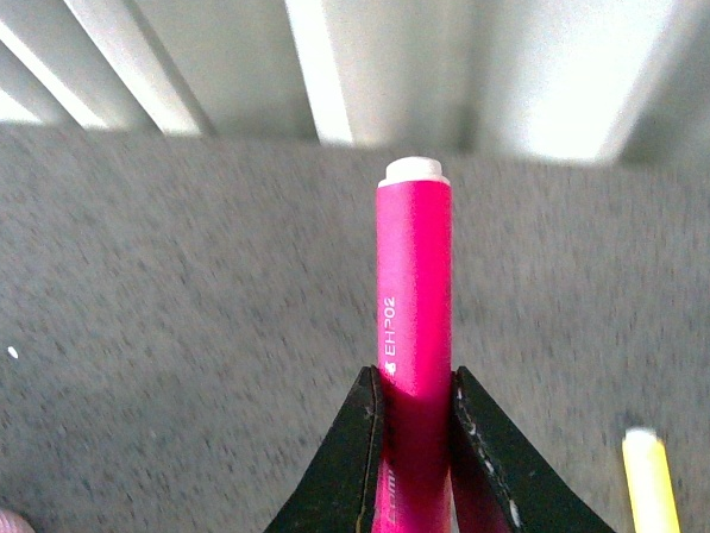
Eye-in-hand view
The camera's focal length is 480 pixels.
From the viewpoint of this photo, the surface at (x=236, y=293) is 25.8 centimeters away.
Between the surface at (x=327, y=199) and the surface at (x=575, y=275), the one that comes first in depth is the surface at (x=575, y=275).
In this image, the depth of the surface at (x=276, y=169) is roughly 29.4 centimeters.
